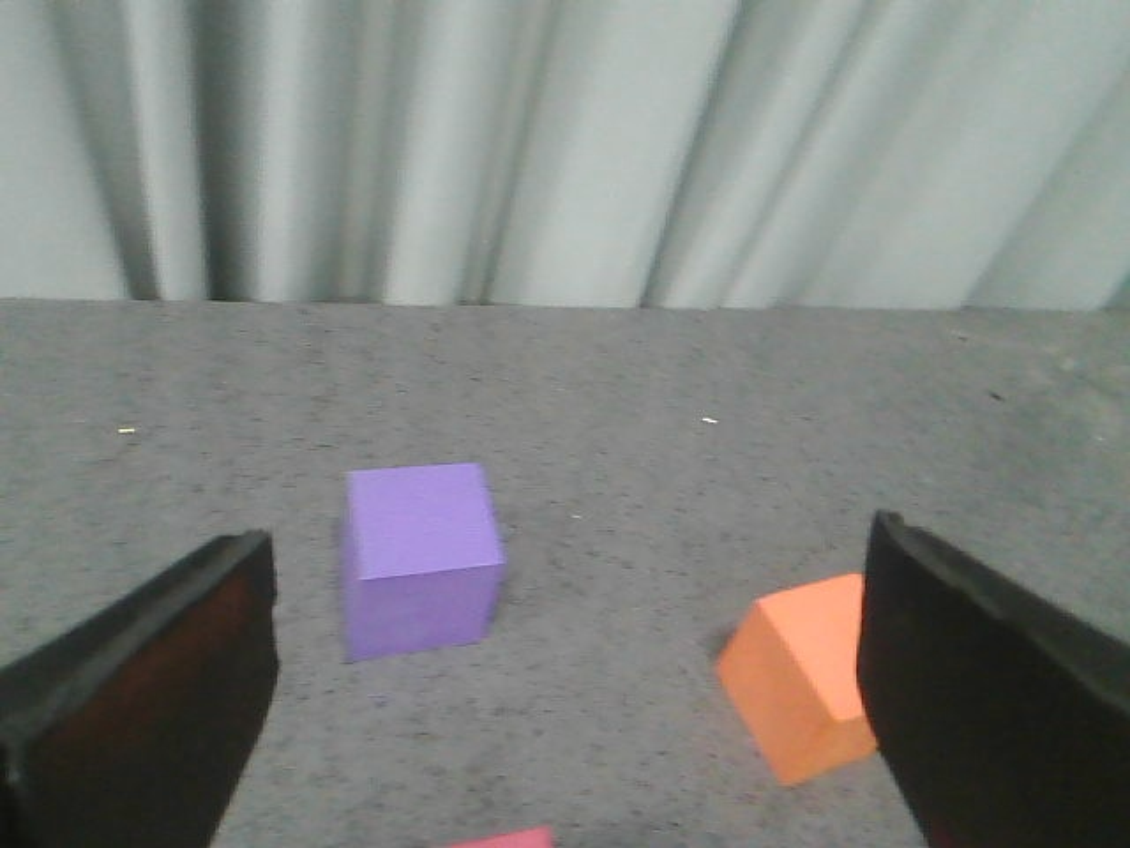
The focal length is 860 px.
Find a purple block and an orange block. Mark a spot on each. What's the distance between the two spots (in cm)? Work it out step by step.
Purple block: pixel (421, 548), depth ~ 37.1 cm
Orange block: pixel (786, 666), depth ~ 37.4 cm
Offset across the image ~ 16.5 cm
Depth offset = 37.4 - 37.1 = 0.3 cm
Distance = sqrt(offset across the image**2 + depth offset**2) = sqrt(16.5**2 + 0.3**2) = 16.5 cm
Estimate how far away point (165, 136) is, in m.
0.495
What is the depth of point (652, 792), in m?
0.373
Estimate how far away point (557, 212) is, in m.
0.605
